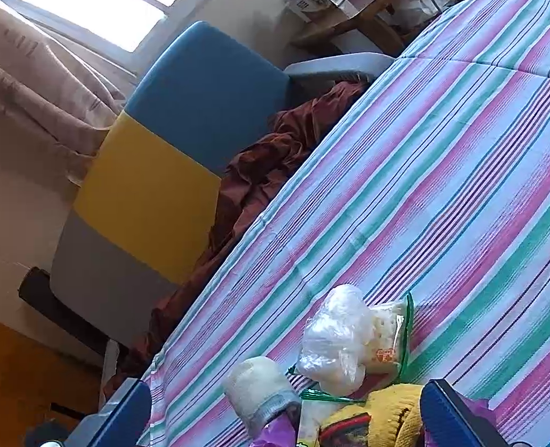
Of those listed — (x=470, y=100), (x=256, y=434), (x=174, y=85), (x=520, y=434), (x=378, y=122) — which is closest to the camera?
(x=520, y=434)

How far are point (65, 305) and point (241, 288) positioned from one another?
103.5 centimetres

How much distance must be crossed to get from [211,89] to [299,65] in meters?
0.268

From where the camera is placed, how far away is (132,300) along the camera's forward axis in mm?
1057

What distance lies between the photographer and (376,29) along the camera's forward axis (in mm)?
715

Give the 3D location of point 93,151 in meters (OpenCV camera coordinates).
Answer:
(-0.649, -0.289, 1.028)

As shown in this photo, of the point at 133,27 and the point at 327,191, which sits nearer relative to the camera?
the point at 327,191

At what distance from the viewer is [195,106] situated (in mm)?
911

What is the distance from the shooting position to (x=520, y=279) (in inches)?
6.17

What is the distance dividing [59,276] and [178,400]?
940mm

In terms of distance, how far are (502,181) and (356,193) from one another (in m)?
0.161

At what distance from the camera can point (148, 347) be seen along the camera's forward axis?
62.5 cm

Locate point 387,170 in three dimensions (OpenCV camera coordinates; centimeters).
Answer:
(11.5, -5.8, 32.1)

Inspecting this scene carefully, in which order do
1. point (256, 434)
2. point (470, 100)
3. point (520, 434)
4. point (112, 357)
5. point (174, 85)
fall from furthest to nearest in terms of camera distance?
point (112, 357)
point (174, 85)
point (470, 100)
point (256, 434)
point (520, 434)

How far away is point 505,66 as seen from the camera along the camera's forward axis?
0.256 metres

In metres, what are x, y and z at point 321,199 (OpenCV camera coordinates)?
(0.055, -0.029, 0.387)

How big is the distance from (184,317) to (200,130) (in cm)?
59.5

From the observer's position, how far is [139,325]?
109.0cm

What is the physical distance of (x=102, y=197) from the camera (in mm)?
960

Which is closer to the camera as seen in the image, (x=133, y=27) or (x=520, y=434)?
(x=520, y=434)

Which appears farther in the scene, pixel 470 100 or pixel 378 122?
pixel 378 122

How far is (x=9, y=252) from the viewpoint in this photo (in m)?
1.123

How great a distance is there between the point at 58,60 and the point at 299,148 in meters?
0.922
